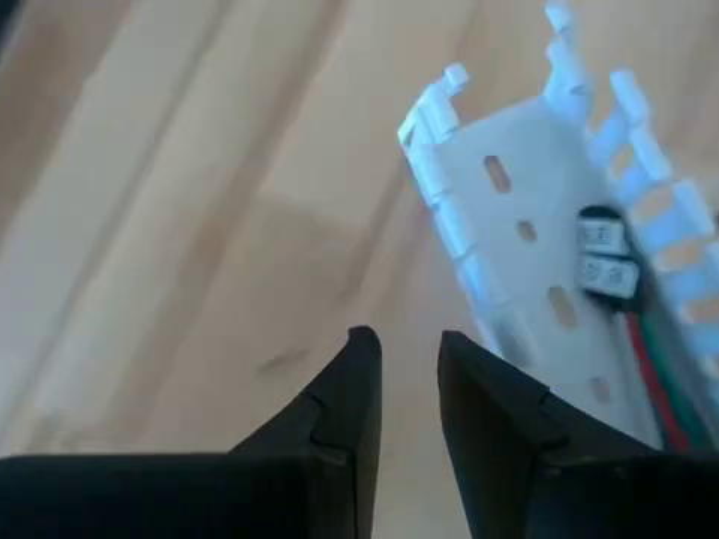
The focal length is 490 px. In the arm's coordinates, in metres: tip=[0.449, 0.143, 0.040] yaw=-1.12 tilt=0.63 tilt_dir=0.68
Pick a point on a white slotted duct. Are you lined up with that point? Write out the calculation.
White slotted duct: at (548, 256)
Spot straight below the gripper: (425, 363)
Offset right in the image ~ 0.035 m
Offset up in the image ~ 0.026 m
Image right, in the arm's axes = (cos(yaw), sin(yaw)) = (cos(-1.12), sin(-1.12)) = (0.436, -0.900)
Image up, in the arm's axes = (-sin(yaw), cos(yaw)) = (0.900, 0.436)
Move = offset right * image right + offset up * image up = 0.035 * (0.436, -0.900) + 0.026 * (0.900, 0.436) = (0.039, -0.020) m
Target = tip + move = (0.449, 0.143) + (0.039, -0.020) = (0.488, 0.123) m
Distance to move = sqrt(0.039**2 + (-0.020)**2) = 0.044 m
Lined up (within 0.02 m)? 0.044 >= 0.02, so no
